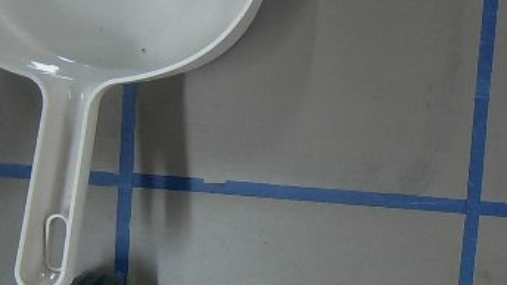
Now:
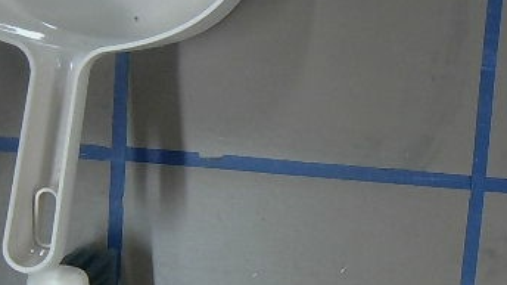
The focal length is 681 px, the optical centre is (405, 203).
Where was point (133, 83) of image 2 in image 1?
[140, 112]
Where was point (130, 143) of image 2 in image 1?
[137, 170]
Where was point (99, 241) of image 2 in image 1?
[106, 264]
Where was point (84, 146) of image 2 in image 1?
[93, 173]
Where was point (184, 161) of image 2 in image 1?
[189, 187]
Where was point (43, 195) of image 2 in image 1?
[54, 221]
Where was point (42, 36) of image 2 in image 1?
[54, 68]
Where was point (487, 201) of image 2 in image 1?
[481, 224]
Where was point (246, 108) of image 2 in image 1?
[249, 136]
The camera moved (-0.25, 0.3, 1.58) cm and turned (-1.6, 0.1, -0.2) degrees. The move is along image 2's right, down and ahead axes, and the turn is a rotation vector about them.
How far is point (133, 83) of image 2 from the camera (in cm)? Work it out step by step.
Match in image 1: (140, 112)
Lens distortion: small
Without the rotation = (140, 112) rotated by (1.6, -0.1, 0.2) degrees = (138, 92)
Shift in y = 92 − 83 = 9 px, too small to triangulate
Depth ≈ 46.1 cm
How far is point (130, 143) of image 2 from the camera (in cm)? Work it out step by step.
Match in image 1: (137, 170)
Lens distortion: small
Without the rotation = (137, 170) rotated by (1.6, -0.1, 0.2) degrees = (135, 150)
Shift in y = 150 − 143 = 7 px, too small to triangulate
Depth ≈ 46.6 cm
